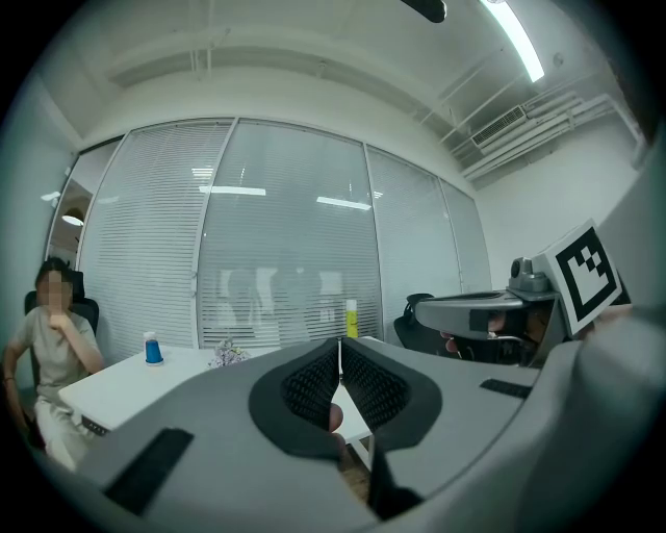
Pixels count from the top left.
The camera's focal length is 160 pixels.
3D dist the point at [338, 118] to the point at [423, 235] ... 1.333 metres.
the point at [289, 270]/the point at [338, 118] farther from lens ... The point at [338, 118].
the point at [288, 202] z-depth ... 0.859 metres.
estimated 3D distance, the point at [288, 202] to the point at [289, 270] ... 0.395 metres.
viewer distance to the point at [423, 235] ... 1.230 metres.
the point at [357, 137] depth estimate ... 1.157 metres.
